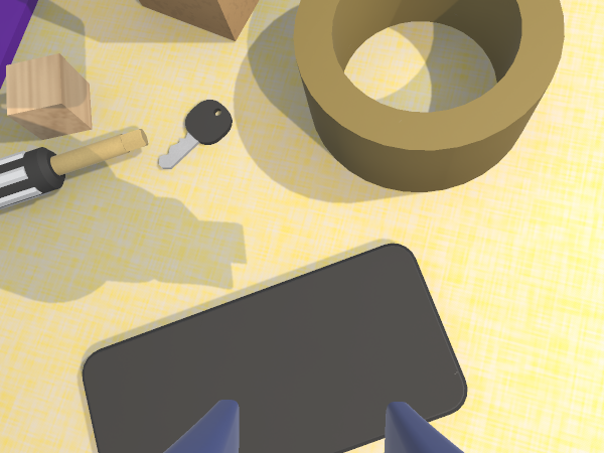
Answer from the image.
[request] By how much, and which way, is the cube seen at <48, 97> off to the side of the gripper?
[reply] 12.2 centimetres left
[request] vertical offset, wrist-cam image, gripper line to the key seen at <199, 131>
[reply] 8.5 centimetres up
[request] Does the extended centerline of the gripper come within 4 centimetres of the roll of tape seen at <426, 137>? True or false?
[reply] false
